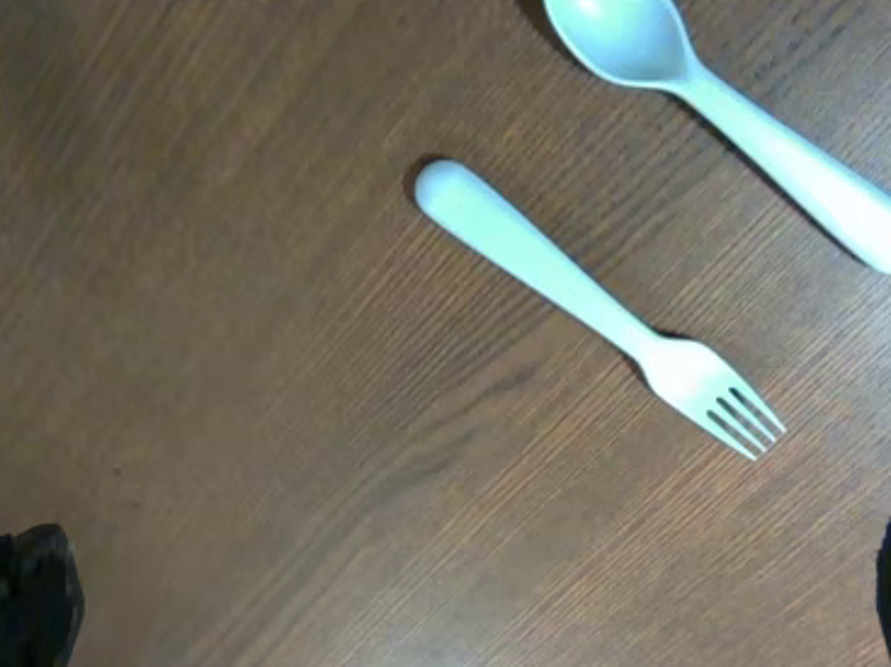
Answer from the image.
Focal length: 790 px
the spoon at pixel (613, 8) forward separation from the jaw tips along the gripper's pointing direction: 20 centimeters
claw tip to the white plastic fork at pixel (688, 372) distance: 21 centimeters
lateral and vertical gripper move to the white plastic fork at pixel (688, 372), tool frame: right by 8 centimeters and down by 8 centimeters
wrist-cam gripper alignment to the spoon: right by 5 centimeters and up by 5 centimeters
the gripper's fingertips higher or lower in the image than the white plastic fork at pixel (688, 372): lower
